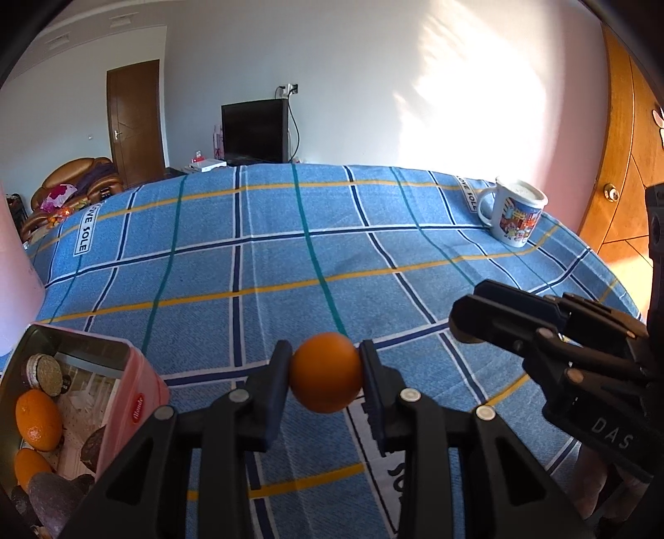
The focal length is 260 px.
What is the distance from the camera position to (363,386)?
10.4 centimetres

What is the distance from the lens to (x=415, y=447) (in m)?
0.06

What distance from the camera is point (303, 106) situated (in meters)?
1.29

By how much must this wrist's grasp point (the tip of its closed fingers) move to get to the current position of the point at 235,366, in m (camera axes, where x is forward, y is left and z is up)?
(0.026, 0.060, -0.021)

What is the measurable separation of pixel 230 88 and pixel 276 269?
2.30 meters

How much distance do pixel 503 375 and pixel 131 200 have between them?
1.493 feet

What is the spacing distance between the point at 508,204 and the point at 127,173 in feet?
14.59

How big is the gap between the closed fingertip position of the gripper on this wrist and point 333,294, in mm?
90

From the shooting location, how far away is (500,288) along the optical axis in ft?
0.39

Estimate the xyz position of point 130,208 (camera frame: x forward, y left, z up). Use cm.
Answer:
(25.3, 25.8, 10.0)

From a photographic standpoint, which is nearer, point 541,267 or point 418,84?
point 541,267

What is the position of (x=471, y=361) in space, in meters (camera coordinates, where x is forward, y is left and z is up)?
(0.167, -0.114, -0.060)

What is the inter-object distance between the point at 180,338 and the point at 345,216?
23.3 cm

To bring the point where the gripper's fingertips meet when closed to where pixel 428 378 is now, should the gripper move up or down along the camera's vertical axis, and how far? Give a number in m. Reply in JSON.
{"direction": "down", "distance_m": 0.031}

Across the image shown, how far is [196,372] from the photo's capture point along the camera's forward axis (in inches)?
5.85

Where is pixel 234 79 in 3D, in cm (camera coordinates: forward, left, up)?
(153.1, 77.0, 173.9)

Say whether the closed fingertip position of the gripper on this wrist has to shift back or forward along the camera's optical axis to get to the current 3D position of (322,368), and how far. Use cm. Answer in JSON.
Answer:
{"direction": "back", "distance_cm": 3.1}

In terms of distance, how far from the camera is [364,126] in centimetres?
113.0

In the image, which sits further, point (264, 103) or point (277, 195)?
point (264, 103)

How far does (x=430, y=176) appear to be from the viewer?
1.224 ft

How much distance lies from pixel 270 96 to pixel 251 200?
1676 millimetres

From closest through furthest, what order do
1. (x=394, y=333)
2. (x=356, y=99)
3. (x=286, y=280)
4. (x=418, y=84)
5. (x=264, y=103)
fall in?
(x=394, y=333) → (x=286, y=280) → (x=418, y=84) → (x=356, y=99) → (x=264, y=103)

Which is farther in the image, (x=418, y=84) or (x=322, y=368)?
(x=418, y=84)

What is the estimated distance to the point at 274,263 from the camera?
24.7 centimetres

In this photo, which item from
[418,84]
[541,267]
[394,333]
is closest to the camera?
[394,333]

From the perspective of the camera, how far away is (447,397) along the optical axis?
0.14 metres

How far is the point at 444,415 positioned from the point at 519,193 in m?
0.38
